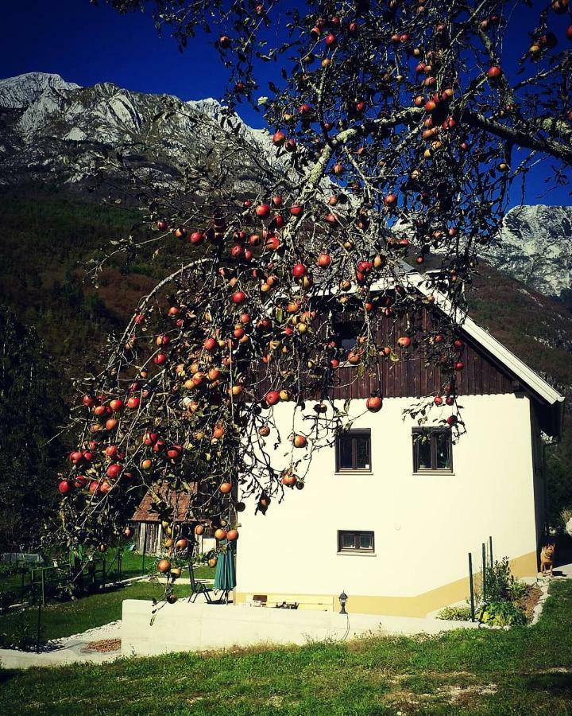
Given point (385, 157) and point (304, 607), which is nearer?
point (385, 157)

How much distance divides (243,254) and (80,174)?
1.40 m

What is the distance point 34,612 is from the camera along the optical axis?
19391 mm

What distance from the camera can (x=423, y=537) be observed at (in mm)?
15406

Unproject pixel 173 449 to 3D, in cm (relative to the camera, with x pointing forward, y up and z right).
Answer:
(282, -43, -52)

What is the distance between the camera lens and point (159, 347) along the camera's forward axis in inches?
125

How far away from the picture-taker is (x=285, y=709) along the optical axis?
8281 millimetres

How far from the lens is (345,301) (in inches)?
121

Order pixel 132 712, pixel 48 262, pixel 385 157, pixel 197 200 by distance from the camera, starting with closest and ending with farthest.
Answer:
pixel 197 200
pixel 385 157
pixel 132 712
pixel 48 262

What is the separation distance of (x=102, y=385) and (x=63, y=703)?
949 cm

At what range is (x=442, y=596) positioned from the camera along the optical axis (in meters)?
15.1

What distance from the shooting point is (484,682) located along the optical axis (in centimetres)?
831

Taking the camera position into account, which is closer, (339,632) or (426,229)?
(426,229)

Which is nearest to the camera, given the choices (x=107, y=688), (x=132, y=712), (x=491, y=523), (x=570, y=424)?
(x=132, y=712)

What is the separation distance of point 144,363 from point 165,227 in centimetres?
85

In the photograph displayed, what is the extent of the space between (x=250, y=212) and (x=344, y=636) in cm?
1133

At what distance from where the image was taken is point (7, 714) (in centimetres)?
994

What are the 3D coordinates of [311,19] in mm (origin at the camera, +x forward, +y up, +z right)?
(5223, 2921, 216)

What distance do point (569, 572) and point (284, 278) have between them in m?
17.0

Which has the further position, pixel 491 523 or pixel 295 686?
pixel 491 523

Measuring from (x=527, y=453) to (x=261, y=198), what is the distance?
44.1 ft

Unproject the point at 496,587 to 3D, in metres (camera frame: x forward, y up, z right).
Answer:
(12.91, -4.90, 4.49)

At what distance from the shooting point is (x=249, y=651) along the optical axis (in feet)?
40.7
